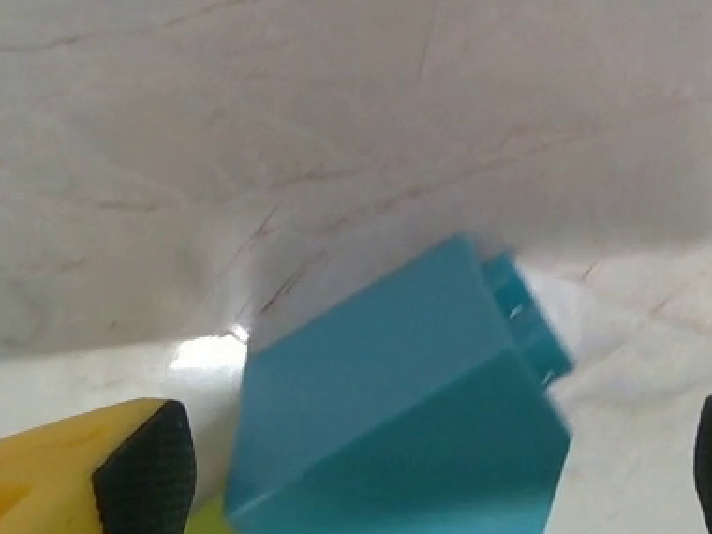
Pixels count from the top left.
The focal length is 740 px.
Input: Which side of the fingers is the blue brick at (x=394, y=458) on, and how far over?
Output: Something like 6 mm left.
